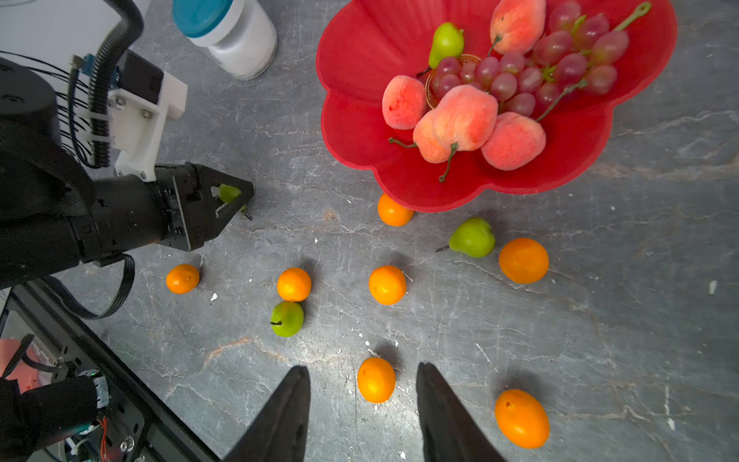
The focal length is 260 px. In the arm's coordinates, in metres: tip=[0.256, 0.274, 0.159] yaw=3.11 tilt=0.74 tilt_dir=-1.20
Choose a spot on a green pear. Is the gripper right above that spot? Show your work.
Green pear: pixel (445, 41)
Where the gripper would land: (415, 322)
Gap right in the picture ~ 0.044 m
Gap up in the picture ~ 0.230 m
Picture right, in the arm's axes = (cos(yaw), sin(yaw)) = (cos(3.11), sin(3.11)) = (-1.000, 0.032)
Picture up, in the arm's axes = (-sin(yaw), cos(yaw)) = (-0.032, -1.000)
Move = gap right * picture right + gap up * picture up = 0.044 * (-1.000, 0.032) + 0.230 * (-0.032, -1.000) = (-0.051, -0.229) m
Target = tip + move = (0.256, 0.274) + (-0.051, -0.229) = (0.205, 0.045) m
Distance to move = sqrt((-0.051)**2 + (-0.229)**2) = 0.235 m
Lined up (within 0.02 m)? 0.235 >= 0.02, so no
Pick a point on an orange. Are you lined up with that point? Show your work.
Orange: pixel (376, 380)
Where the gripper would land: (415, 322)
Gap right in the picture ~ -0.029 m
Gap up in the picture ~ -0.039 m
Picture right, in the arm's axes = (cos(yaw), sin(yaw)) = (cos(3.11), sin(3.11)) = (-1.000, 0.032)
Picture up, in the arm's axes = (-sin(yaw), cos(yaw)) = (-0.032, -1.000)
Move = gap right * picture right + gap up * picture up = -0.029 * (-1.000, 0.032) + (-0.039) * (-0.032, -1.000) = (0.030, 0.038) m
Target = tip + move = (0.256, 0.274) + (0.030, 0.038) = (0.286, 0.312) m
Distance to move = sqrt(0.030**2 + 0.038**2) = 0.048 m
Lined up (within 0.02 m)? 0.048 >= 0.02, so no
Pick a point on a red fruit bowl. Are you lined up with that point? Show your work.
Red fruit bowl: pixel (360, 60)
Where the gripper would land: (415, 322)
Gap right in the picture ~ -0.038 m
Gap up in the picture ~ 0.240 m
Picture right, in the arm's axes = (cos(yaw), sin(yaw)) = (cos(3.11), sin(3.11)) = (-1.000, 0.032)
Picture up, in the arm's axes = (-sin(yaw), cos(yaw)) = (-0.032, -1.000)
Move = gap right * picture right + gap up * picture up = -0.038 * (-1.000, 0.032) + 0.240 * (-0.032, -1.000) = (0.030, -0.241) m
Target = tip + move = (0.256, 0.274) + (0.030, -0.241) = (0.286, 0.033) m
Distance to move = sqrt(0.030**2 + (-0.241)**2) = 0.243 m
Lined up (within 0.02 m)? 0.243 >= 0.02, so no
